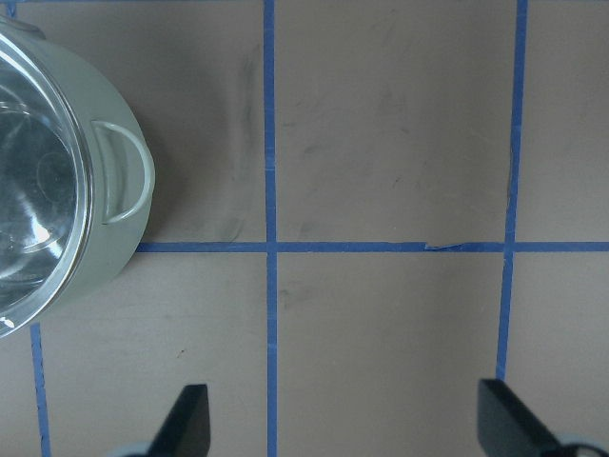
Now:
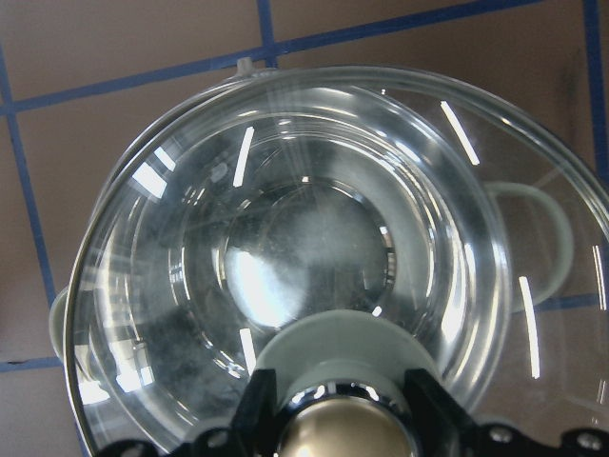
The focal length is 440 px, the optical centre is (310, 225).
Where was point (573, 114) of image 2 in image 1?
[249, 96]
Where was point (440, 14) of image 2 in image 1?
out of view
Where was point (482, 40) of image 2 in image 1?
[185, 23]
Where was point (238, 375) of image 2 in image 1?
out of view
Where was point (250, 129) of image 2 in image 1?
out of view
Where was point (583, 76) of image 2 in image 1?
[260, 67]
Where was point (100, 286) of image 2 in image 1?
out of view
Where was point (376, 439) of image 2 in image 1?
out of view
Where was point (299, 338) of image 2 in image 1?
out of view
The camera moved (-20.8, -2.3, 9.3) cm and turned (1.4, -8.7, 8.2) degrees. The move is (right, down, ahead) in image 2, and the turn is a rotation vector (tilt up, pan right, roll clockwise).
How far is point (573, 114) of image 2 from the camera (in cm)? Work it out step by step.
Match in image 1: (249, 96)
Lens distortion: small
Corrected for the turn = (249, 96) rotated by (-1.4, 8.7, -8.2) degrees = (300, 114)
Disparity in x = 300 - 573 = -273 px
Pixels from centre = 300 - 310 = -10 px
Depth = (focal length × move right - pixels from centre × move ahead) / disparity = (440 × (-20.8) - (-10) × 9.3) / (-273) = (-9152 - (-93)) / (-273) = -9059 / (-273) = 33.2 cm
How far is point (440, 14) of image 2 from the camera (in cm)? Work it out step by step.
Match in image 1: out of view, so can't triangulate
Estimated depth ≈ 33.4 cm
